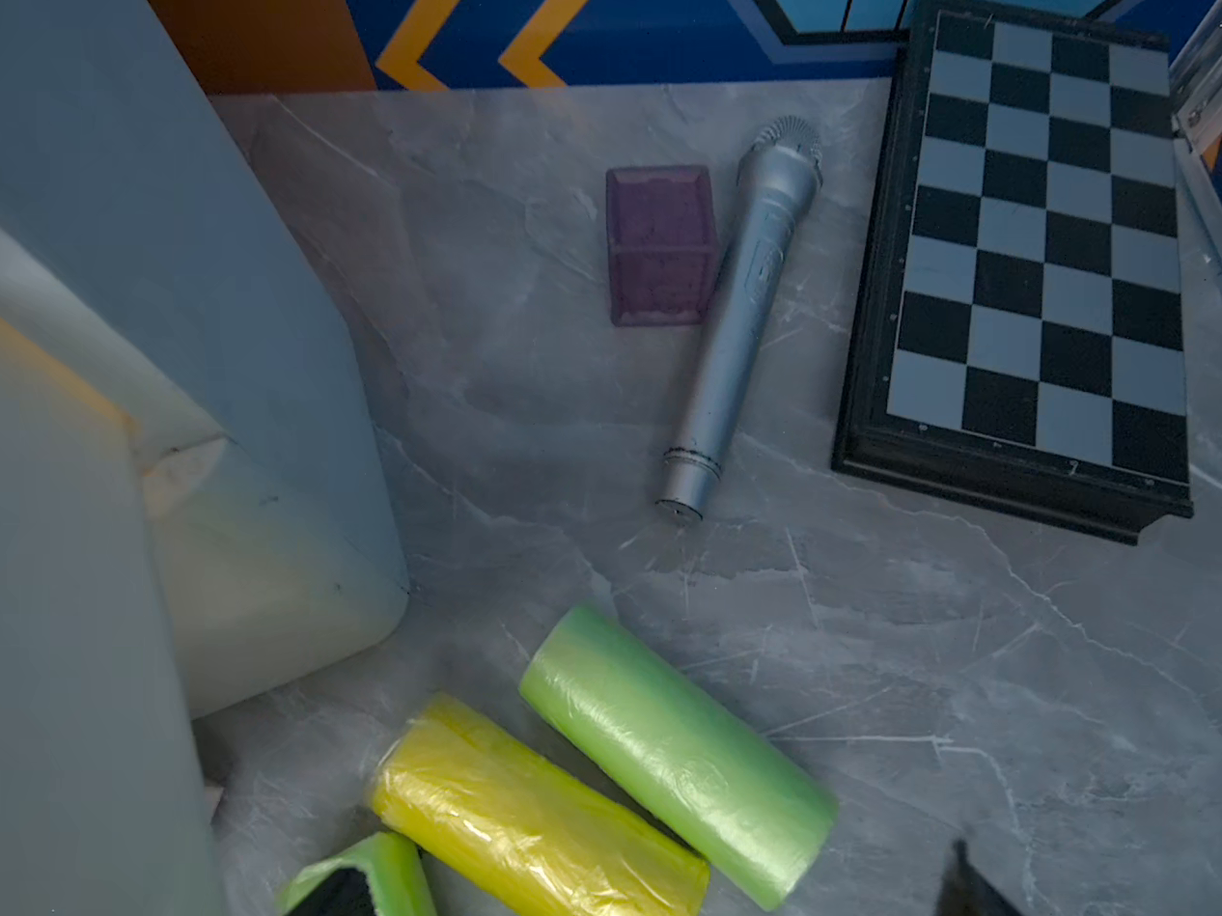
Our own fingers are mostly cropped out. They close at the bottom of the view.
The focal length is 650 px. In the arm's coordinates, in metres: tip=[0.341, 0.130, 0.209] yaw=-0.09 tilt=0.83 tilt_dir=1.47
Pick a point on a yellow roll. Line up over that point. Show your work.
Yellow roll: pixel (543, 839)
Spot straight below the gripper: (649, 838)
Offset right in the picture: about -0.039 m
Offset up in the picture: about 0.000 m
Picture right, in the arm's axes = (cos(yaw), sin(yaw)) = (cos(-0.09), sin(-0.09)) = (0.996, -0.090)
Picture up, in the arm's axes = (-sin(yaw), cos(yaw)) = (0.090, 0.996)
Move = offset right * picture right + offset up * picture up = -0.039 * (0.996, -0.090) + 0.000 * (0.090, 0.996) = (-0.039, 0.004) m
New position = tip + move = (0.341, 0.130) + (-0.039, 0.004) = (0.302, 0.134) m
Length of the move = sqrt((-0.039)^2 + 0.004^2) = 0.039 m
Lined up before the move (within 0.02 m)? 0.039 >= 0.02, so no
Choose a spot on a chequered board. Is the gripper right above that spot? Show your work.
Chequered board: pixel (1036, 258)
Spot straight below the gripper: (649, 838)
Offset right in the picture: about 0.206 m
Offset up in the picture: about 0.267 m
Picture right, in the arm's axes = (cos(yaw), sin(yaw)) = (cos(-0.09), sin(-0.09)) = (0.996, -0.090)
Picture up, in the arm's axes = (-sin(yaw), cos(yaw)) = (0.090, 0.996)
Move = offset right * picture right + offset up * picture up = 0.206 * (0.996, -0.090) + 0.267 * (0.090, 0.996) = (0.229, 0.247) m
New position = tip + move = (0.341, 0.130) + (0.229, 0.247) = (0.570, 0.377) m
Length of the move = sqrt(0.229^2 + 0.247^2) = 0.337 m
Lined up (within 0.02 m)? 0.337 >= 0.02, so no
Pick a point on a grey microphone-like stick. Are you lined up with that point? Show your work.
Grey microphone-like stick: pixel (743, 308)
Spot straight below the gripper: (649, 838)
Offset right in the picture: about 0.048 m
Offset up in the picture: about 0.237 m
Picture right, in the arm's axes = (cos(yaw), sin(yaw)) = (cos(-0.09), sin(-0.09)) = (0.996, -0.090)
Picture up, in the arm's axes = (-sin(yaw), cos(yaw)) = (0.090, 0.996)
Move = offset right * picture right + offset up * picture up = 0.048 * (0.996, -0.090) + 0.237 * (0.090, 0.996) = (0.069, 0.232) m
New position = tip + move = (0.341, 0.130) + (0.069, 0.232) = (0.410, 0.362) m
Length of the move = sqrt(0.069^2 + 0.232^2) = 0.242 m
Lined up (within 0.02 m)? 0.242 >= 0.02, so no
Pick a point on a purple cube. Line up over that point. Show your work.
Purple cube: pixel (659, 243)
Spot straight below the gripper: (649, 838)
Offset right in the picture: about 0.004 m
Offset up in the picture: about 0.257 m
Picture right, in the arm's axes = (cos(yaw), sin(yaw)) = (cos(-0.09), sin(-0.09)) = (0.996, -0.090)
Picture up, in the arm's axes = (-sin(yaw), cos(yaw)) = (0.090, 0.996)
Move = offset right * picture right + offset up * picture up = 0.004 * (0.996, -0.090) + 0.257 * (0.090, 0.996) = (0.027, 0.256) m
New position = tip + move = (0.341, 0.130) + (0.027, 0.256) = (0.368, 0.386) m
Length of the move = sqrt(0.027^2 + 0.256^2) = 0.257 m
Lined up before the move (within 0.02 m)? 0.257 >= 0.02, so no
